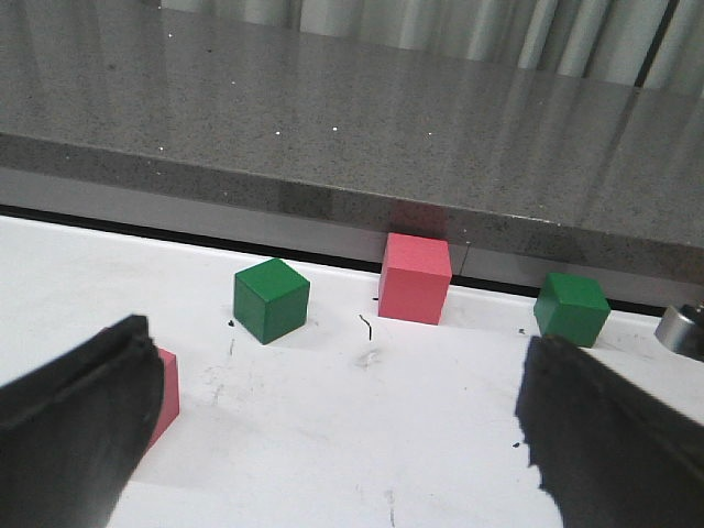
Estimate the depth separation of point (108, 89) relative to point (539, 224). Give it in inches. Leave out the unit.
4.9
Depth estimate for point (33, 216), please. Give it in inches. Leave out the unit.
22.8
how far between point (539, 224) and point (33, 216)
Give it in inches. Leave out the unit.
20.6
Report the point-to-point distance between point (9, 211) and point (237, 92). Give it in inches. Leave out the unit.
11.7
